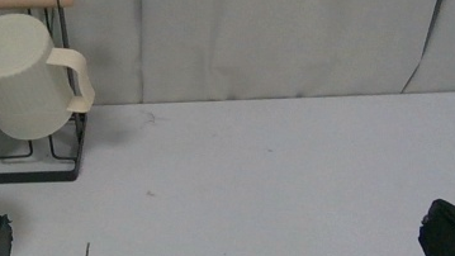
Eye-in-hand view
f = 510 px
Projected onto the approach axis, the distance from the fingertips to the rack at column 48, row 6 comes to 39.0 cm.
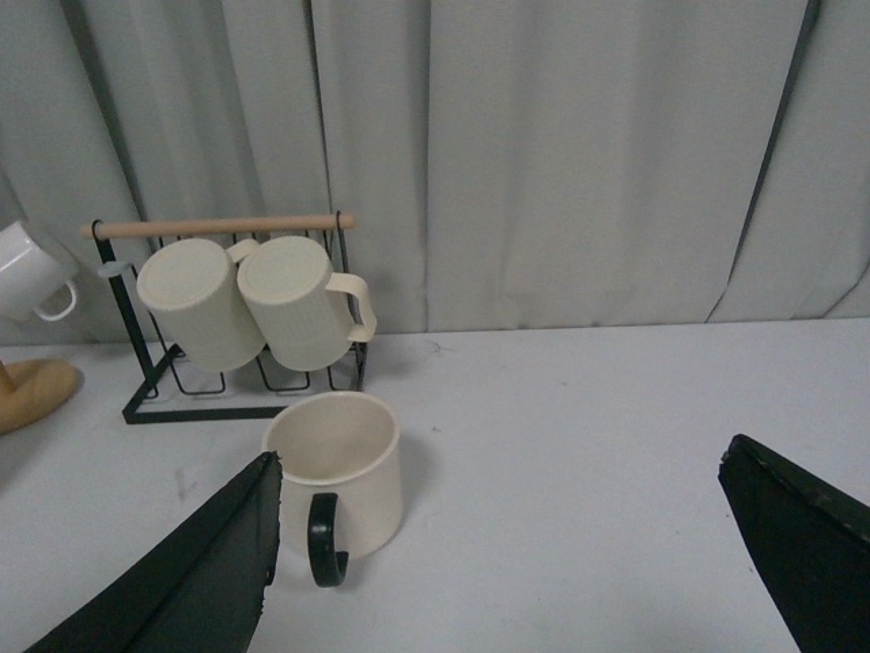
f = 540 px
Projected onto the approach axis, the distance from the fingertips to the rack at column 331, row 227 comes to 39.0 cm.
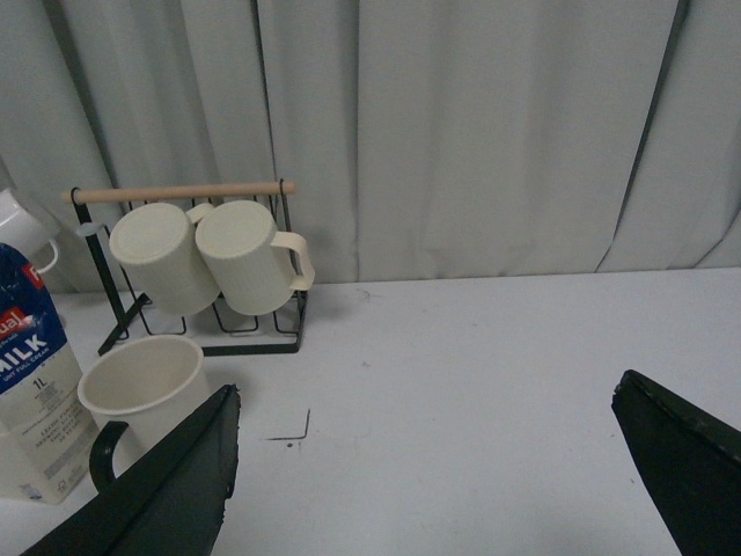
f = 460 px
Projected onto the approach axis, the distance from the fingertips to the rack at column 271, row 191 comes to 39.2 cm.
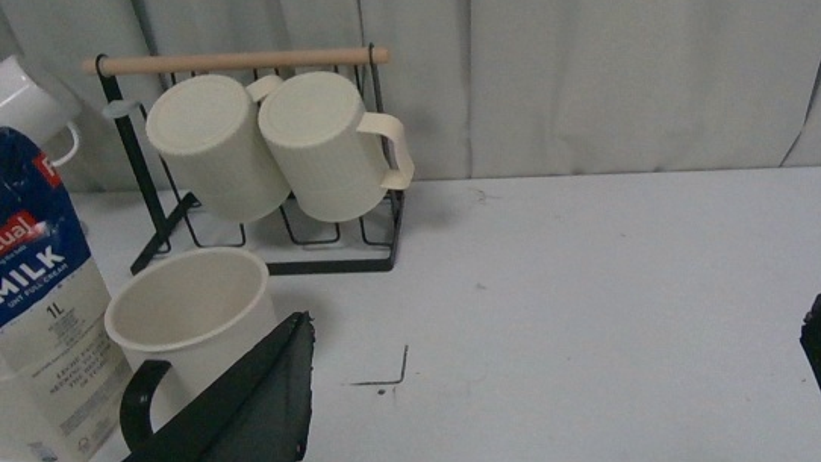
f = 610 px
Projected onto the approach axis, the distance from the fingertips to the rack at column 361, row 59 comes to 39.2 cm.
